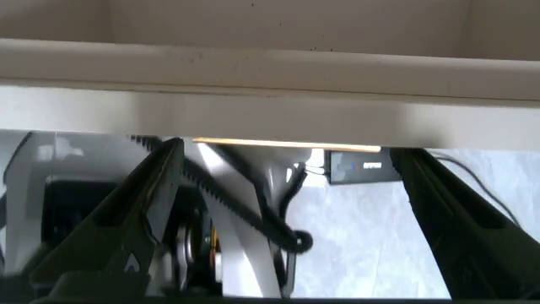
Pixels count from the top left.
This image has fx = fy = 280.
What depth would a depth sensor at the camera report for pixel (56, 151)? [cm]
36.0 cm
What depth would a depth sensor at the camera report for pixel (51, 180)? [cm]
37.7 cm
What depth would a depth sensor at the camera report for pixel (96, 194)? [cm]
38.3 cm
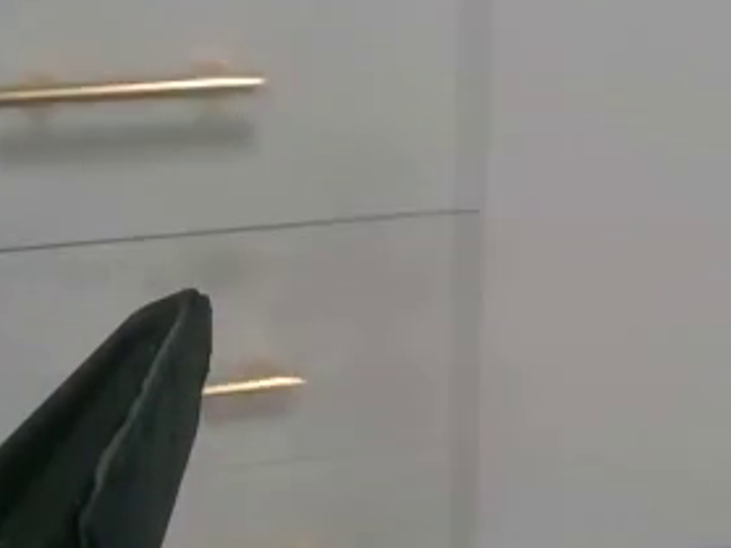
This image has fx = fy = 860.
What depth would a depth sensor at the camera report for pixel (661, 329)? [cm]
69.3 cm
What depth would a depth sensor at the camera report for pixel (252, 478)? [cm]
72.7 cm
What depth would a depth sensor at the camera report for pixel (43, 85)? [cm]
50.5 cm
